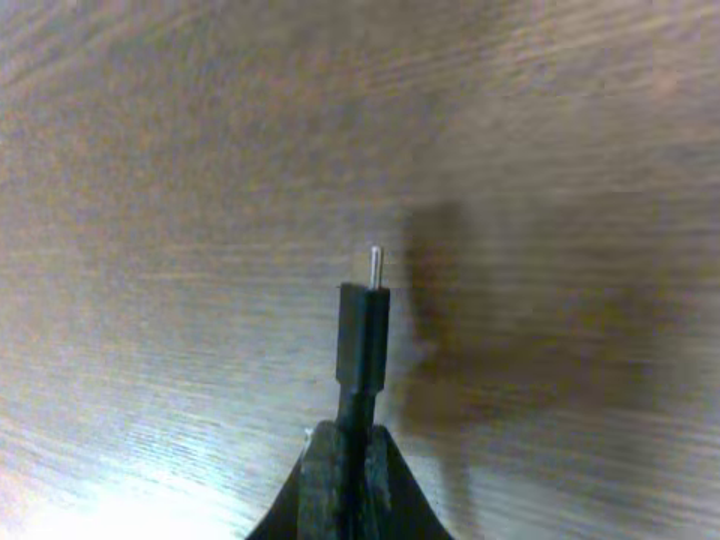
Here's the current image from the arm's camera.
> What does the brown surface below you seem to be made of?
It seems to be made of wood, or something with a wood-grain finish.
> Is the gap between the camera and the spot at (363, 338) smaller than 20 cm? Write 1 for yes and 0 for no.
1
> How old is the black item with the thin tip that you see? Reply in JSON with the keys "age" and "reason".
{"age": null, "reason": "I can't tell how old it is from a photo."}
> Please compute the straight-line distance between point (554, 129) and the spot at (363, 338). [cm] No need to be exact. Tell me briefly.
My estimate is 5 cm.
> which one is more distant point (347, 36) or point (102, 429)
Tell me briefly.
Point (102, 429) is further away.
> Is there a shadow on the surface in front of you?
Yes, a dark shadow falls on the surface.
